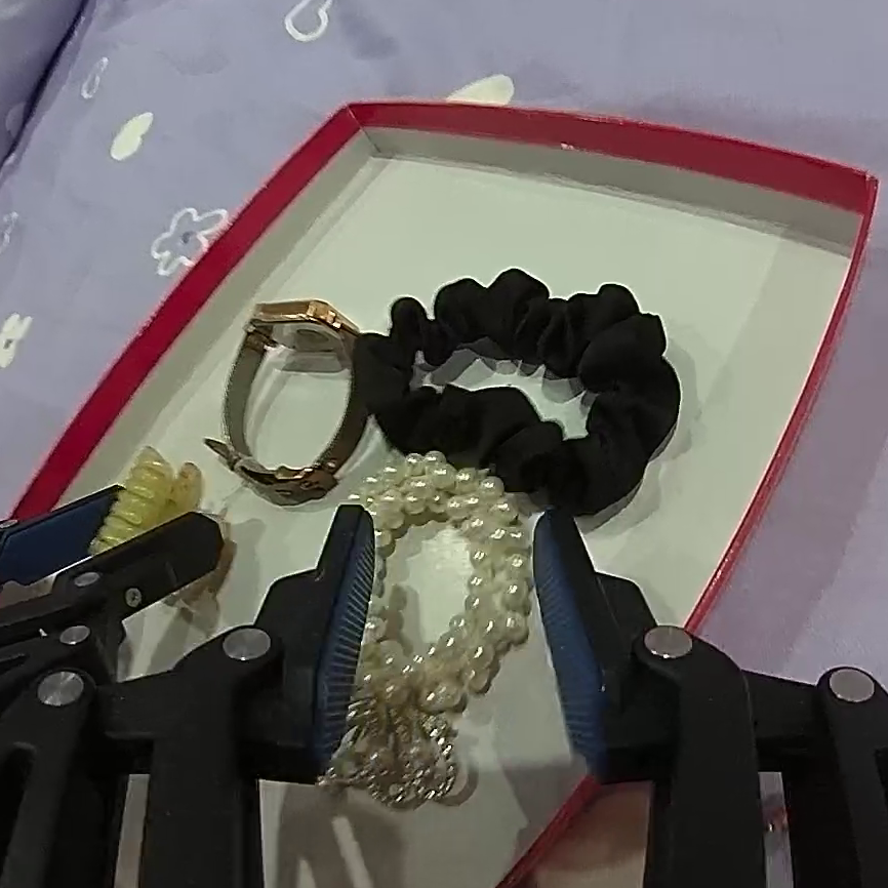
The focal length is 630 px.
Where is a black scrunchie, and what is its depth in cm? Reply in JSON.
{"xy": [595, 377], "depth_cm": 14.4}
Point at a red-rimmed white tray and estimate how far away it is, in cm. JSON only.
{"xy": [636, 244], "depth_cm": 18.1}
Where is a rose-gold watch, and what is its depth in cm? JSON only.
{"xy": [297, 326], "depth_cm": 19.7}
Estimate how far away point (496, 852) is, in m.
0.106
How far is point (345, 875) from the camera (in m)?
0.113
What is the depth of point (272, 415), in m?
0.206
